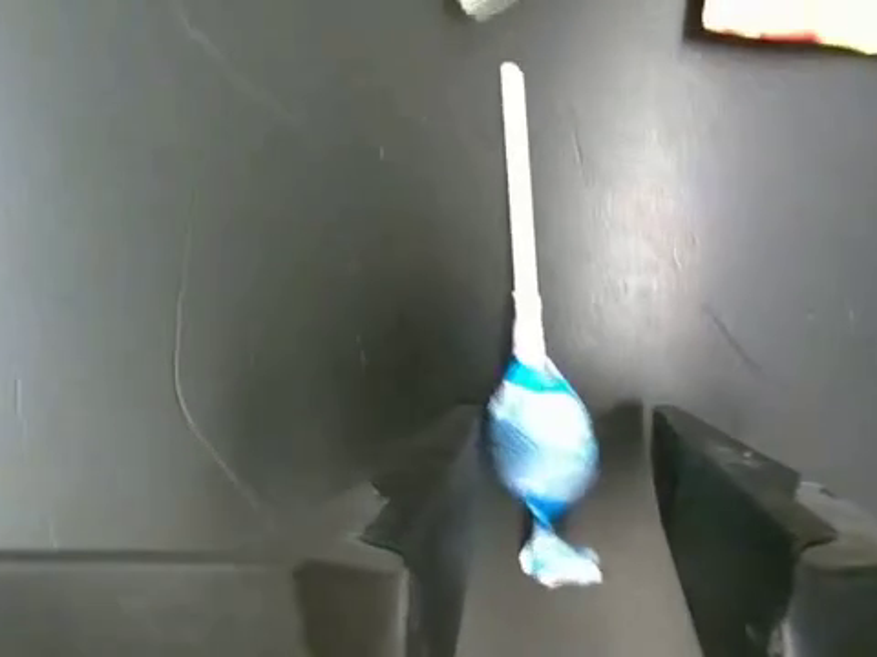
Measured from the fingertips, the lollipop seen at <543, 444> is 0.7 cm away.
